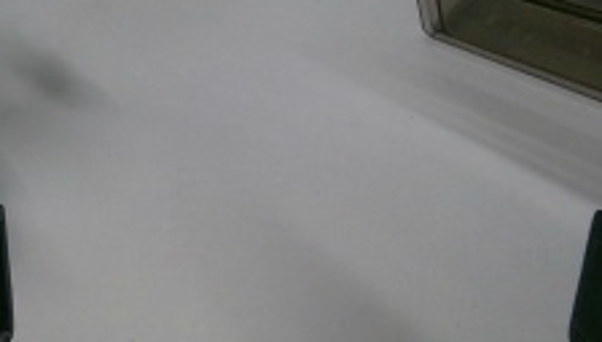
what depth is the spot at [100, 157] at
[centimetres] Digits only.
29.3

Which object lies further away from the lens, the spot at [36, 286] or the spot at [103, 141]?
spot at [103, 141]

How far into the scene is the spot at [49, 119], counting from the camera? [centimetres] Digits only.
32.8

Need depth of the spot at [133, 302] from the camera. [centimetres] Digits only.
23.2

Work out how far the spot at [36, 286] is from the spot at [310, 208]. [centimetres] Digits only.
13.2

